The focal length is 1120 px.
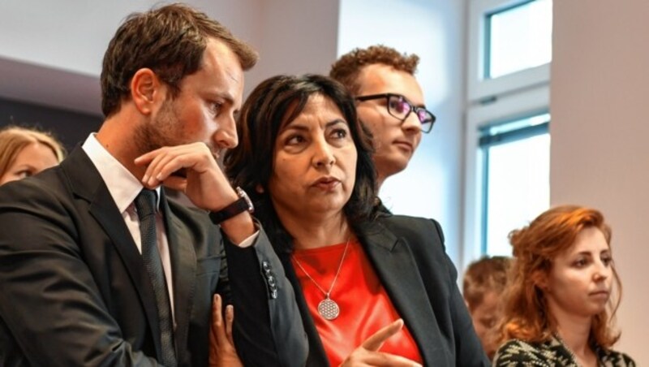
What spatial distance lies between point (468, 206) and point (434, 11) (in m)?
0.97

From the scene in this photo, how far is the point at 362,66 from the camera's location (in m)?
3.24

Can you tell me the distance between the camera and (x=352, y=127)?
8.19 ft

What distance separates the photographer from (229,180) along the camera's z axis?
248 centimetres

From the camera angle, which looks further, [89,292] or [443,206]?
[443,206]

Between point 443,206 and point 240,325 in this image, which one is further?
point 443,206

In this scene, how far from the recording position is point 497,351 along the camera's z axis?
3.25m

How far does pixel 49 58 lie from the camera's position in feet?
16.6

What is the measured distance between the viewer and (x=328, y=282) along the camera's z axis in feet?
7.77

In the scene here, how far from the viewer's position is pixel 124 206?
2133 mm

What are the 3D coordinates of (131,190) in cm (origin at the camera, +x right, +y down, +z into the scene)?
(-37, 1, 215)

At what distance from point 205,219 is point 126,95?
0.31 metres

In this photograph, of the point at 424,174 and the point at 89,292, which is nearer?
the point at 89,292

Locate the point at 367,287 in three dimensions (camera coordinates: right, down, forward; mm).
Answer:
(91, 222, 2375)

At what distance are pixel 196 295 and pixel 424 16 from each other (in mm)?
3513

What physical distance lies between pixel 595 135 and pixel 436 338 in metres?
1.91

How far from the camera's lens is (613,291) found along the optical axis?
150 inches

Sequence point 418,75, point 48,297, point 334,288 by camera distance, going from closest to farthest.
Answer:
point 48,297
point 334,288
point 418,75

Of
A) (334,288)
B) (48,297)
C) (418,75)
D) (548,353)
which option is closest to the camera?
(48,297)

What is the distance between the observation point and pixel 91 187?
212cm

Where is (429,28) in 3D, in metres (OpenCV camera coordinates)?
(0.51, -0.76, 5.46)

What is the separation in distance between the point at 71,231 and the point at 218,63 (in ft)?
1.51

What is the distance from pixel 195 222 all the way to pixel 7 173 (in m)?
1.48
